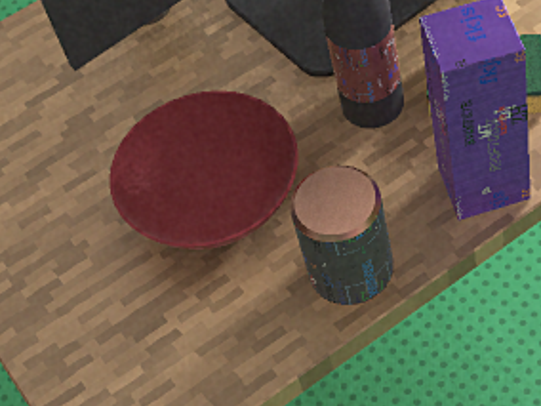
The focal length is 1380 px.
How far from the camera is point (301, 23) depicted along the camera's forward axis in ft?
4.469

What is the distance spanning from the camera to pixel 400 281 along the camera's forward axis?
1.192 meters

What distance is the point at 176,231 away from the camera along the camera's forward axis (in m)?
1.251

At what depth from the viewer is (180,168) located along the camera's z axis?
129.3 cm

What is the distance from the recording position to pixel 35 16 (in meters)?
1.441

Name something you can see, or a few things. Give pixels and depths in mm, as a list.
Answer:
- can [343, 235]: 1099 mm
- bottle [359, 33]: 1177 mm

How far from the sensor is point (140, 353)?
119.9cm

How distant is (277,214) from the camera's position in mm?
1253

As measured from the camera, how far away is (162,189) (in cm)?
128.1
